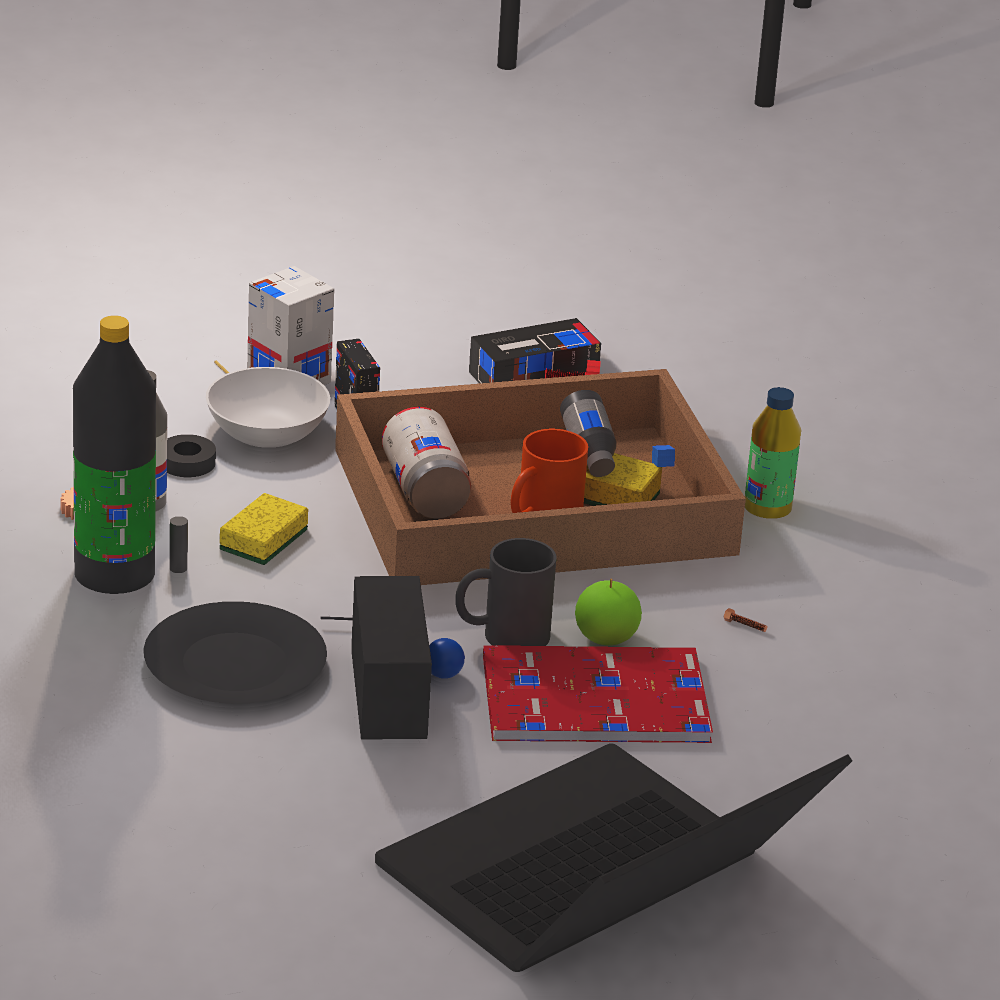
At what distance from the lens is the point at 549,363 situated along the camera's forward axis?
4.102 meters

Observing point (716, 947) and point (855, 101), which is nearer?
point (716, 947)

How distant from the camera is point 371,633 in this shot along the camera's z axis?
3.467 metres

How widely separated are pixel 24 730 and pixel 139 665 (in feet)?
0.542

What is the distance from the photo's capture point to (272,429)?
3.903 metres

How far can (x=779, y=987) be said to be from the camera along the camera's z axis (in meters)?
3.168

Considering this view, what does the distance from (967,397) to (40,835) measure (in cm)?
141.1

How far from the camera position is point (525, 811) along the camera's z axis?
3361 millimetres

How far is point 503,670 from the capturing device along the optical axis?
3.567 meters

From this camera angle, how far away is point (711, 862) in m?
3.248

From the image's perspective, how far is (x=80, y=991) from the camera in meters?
3.105

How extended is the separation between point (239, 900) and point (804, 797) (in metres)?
0.547

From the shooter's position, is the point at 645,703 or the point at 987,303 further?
the point at 987,303

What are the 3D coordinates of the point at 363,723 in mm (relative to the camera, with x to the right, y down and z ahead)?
(-139, 228, 3459)

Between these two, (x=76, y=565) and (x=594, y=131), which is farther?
(x=594, y=131)

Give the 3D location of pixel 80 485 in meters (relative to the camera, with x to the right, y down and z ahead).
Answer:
(-0.449, -0.016, 3.622)

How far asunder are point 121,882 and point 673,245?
60.19 inches
